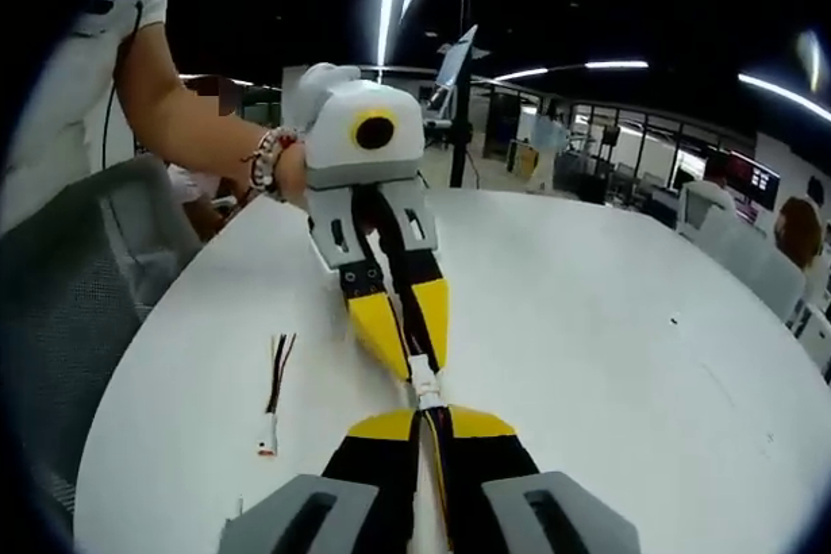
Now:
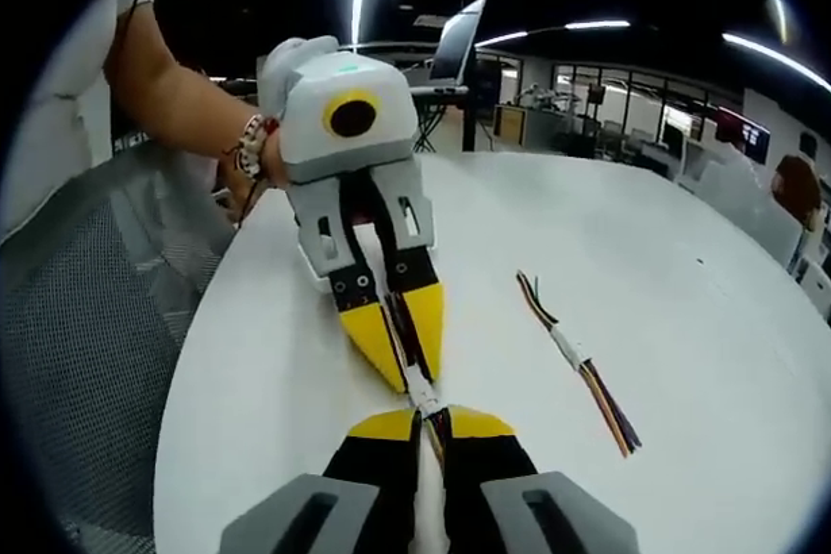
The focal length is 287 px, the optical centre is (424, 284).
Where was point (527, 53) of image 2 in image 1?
[547, 90]
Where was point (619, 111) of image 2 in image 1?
[633, 154]
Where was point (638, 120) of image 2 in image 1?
[651, 164]
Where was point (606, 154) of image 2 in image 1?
[616, 197]
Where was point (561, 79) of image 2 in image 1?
[579, 118]
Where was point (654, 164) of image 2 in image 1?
[661, 209]
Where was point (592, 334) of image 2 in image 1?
[481, 404]
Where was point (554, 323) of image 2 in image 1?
hidden
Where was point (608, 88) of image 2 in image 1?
[623, 130]
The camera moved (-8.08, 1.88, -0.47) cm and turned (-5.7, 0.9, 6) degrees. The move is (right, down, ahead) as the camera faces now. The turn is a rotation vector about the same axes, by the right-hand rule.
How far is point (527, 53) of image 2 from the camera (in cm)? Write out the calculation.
Match in image 1: (547, 90)
Lens distortion: too large to triangulate
Depth by eye ≈ 441.8 cm
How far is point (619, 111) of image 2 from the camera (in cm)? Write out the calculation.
Match in image 1: (633, 154)
Lens distortion: too large to triangulate
Depth by eye ≈ 371.5 cm
